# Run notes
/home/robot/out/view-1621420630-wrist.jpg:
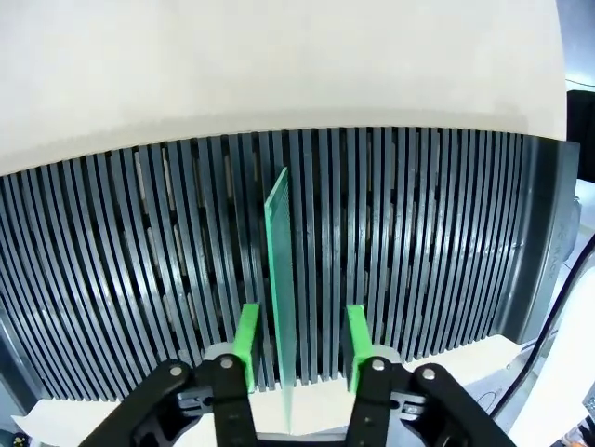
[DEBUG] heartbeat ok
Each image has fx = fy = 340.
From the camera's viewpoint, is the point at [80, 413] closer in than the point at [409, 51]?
no
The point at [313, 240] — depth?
19.2cm
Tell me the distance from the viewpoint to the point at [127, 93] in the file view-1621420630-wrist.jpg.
16.2cm
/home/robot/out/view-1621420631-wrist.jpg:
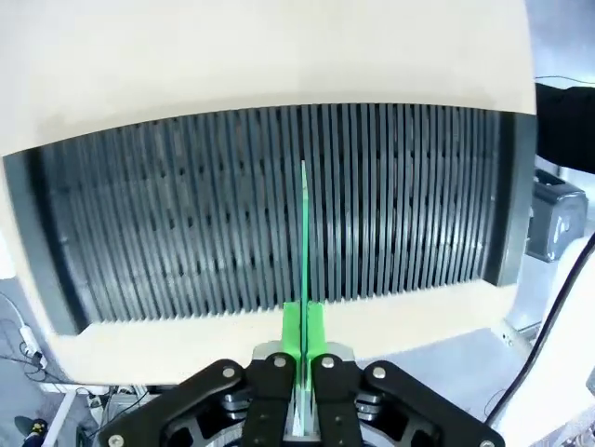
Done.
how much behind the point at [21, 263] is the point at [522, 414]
23.5cm
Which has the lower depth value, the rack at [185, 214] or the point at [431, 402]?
the point at [431, 402]
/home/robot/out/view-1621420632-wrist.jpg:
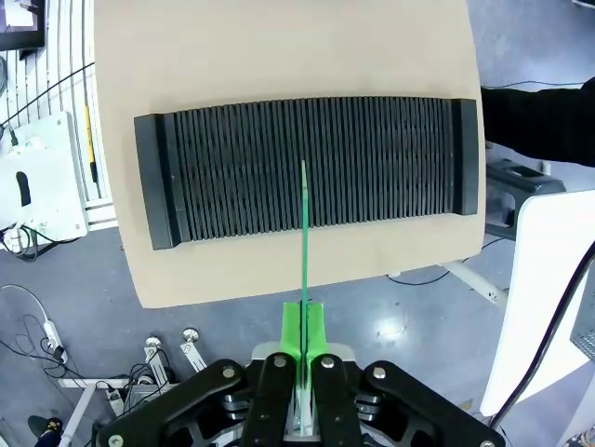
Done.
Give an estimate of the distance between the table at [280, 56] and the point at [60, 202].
48.8cm
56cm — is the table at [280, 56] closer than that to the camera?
yes
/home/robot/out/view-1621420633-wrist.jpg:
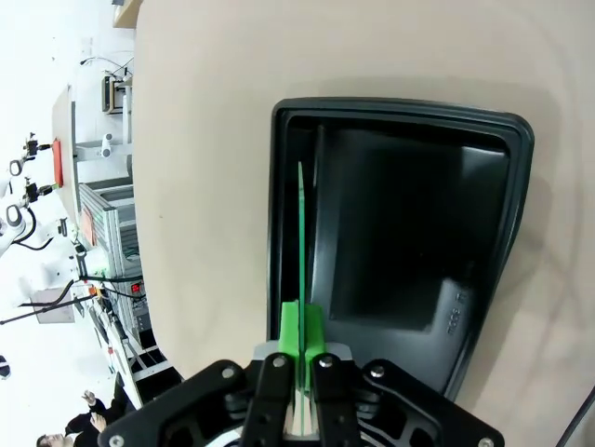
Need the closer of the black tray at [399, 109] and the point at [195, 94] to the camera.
the black tray at [399, 109]
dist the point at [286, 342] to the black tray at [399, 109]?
10.5cm
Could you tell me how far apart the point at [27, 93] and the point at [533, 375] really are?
311.7cm
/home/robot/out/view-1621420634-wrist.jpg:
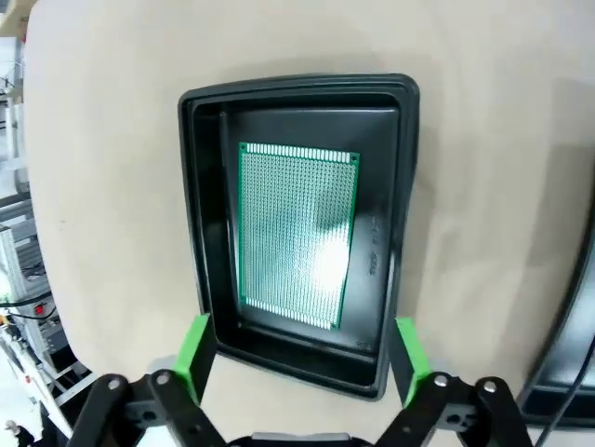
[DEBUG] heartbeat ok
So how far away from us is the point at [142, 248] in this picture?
28.7cm
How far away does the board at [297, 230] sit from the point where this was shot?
21.4cm
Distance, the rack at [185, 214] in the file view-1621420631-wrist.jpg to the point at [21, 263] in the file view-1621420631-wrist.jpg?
21.7cm
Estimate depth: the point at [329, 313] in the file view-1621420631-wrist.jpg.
33.3cm
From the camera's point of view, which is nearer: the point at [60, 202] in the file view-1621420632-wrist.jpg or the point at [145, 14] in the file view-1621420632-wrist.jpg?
the point at [145, 14] in the file view-1621420632-wrist.jpg
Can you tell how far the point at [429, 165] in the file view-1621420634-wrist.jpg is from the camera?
16.9cm
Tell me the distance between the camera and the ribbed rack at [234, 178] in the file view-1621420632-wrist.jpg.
43.3cm
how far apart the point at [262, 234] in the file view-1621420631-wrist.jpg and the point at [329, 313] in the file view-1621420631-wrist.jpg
11.9cm
